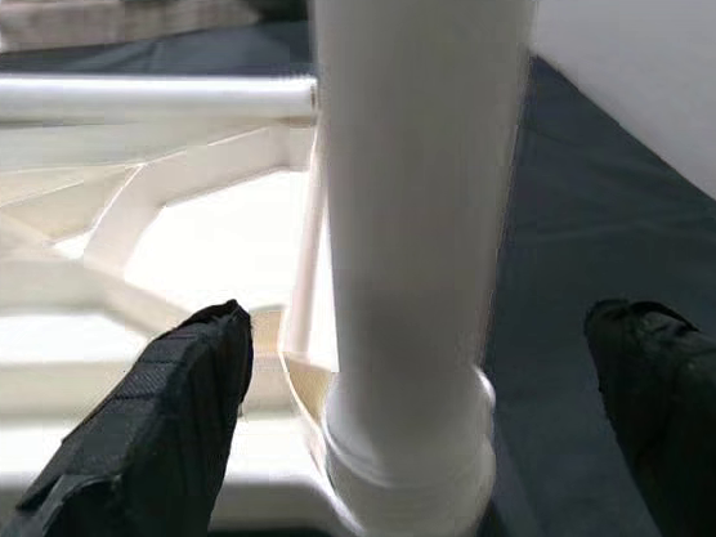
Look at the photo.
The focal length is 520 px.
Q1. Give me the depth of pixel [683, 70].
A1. 0.373 m from the camera.

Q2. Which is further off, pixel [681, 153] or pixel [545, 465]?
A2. Farther: pixel [681, 153]

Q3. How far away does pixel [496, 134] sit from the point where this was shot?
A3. Pixel [496, 134] sits about 0.090 m away.

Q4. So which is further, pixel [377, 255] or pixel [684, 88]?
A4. Pixel [684, 88] is deeper.

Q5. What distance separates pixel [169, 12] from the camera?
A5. I'd estimate 0.819 m.

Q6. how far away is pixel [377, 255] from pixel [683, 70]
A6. Approximately 0.387 m.

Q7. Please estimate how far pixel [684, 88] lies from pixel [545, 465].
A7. Roughly 0.330 m in a straight line.

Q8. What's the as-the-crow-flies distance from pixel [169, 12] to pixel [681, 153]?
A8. Close to 0.758 m.

